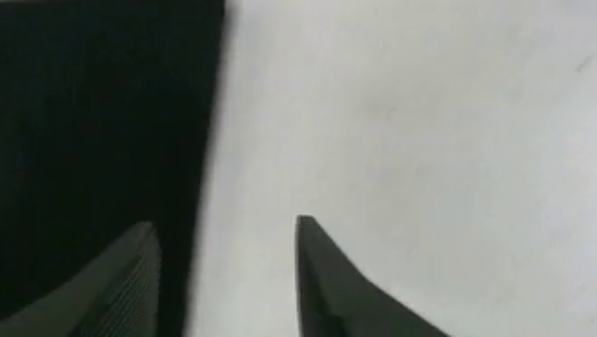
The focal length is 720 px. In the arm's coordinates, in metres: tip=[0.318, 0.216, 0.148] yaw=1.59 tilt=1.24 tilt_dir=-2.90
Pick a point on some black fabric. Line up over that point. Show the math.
Black fabric: at (53, 113)
Where the gripper would land: (427, 287)
Gap right in the image ≈ -0.177 m
Gap up in the image ≈ 0.094 m
Image right, in the arm's axes = (cos(yaw), sin(yaw)) = (cos(1.59), sin(1.59)) = (-0.019, 1.000)
Image up, in the arm's axes = (-sin(yaw), cos(yaw)) = (-1.000, -0.019)
Move = gap right × image right + gap up × image up = -0.177 × (-0.019, 1.000) + 0.094 × (-1.000, -0.019) = (-0.091, -0.179) m
New position = tip + move = (0.318, 0.216) + (-0.091, -0.179) = (0.227, 0.037) m
Length of the move = √((-0.091)² + (-0.179)²) = 0.201 m
Lined up to begin with (within 0.02 m)? 0.201 ≥ 0.02, so no
